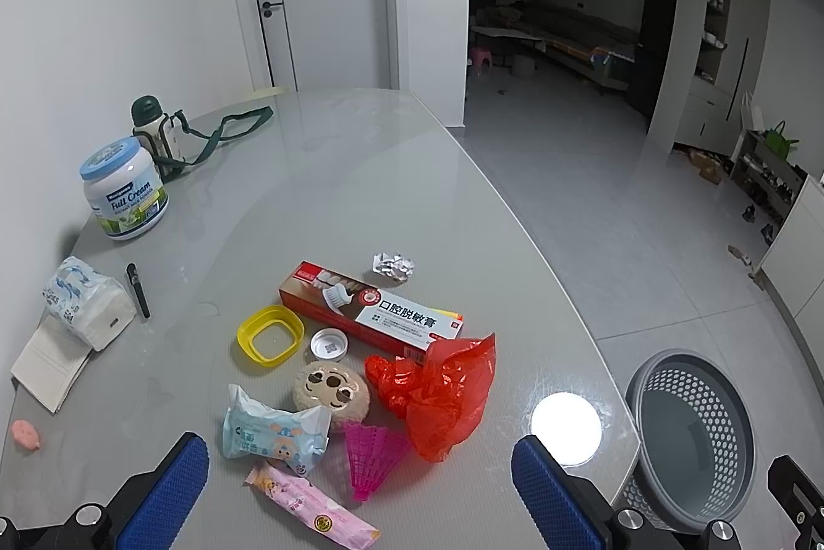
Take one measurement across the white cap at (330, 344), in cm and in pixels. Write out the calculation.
Real size ≈ 4.3 cm
Opposite edges: (309, 342), (348, 346)
Size in the image = √((348 − 309)² + (346 − 342)²) = 39 px
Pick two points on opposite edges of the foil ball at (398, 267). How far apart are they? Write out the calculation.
Real size ≈ 5.4 cm
Opposite edges: (373, 259), (413, 273)
Size in the image = √((413 − 373)² + (273 − 259)²) = 42 px
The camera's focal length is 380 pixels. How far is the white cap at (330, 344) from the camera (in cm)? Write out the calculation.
Depth = focal length × real size / size in the image = 380 × 4.3 / 39 = 41.9 cm
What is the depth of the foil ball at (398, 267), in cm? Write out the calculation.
Depth = focal length × real size / size in the image = 380 × 5.4 / 42 = 48.9 cm
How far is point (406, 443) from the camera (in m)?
0.34
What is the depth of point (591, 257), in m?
1.52
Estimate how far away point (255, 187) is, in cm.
64.7
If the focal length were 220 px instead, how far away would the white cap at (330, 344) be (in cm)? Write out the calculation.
Depth = focal length × real size / size in the image = 220 × 4.3 / 39 = 24.3 cm
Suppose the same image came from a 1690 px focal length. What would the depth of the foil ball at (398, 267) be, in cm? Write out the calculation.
Depth = focal length × real size / size in the image = 1690 × 5.4 / 42 = 217.3 cm
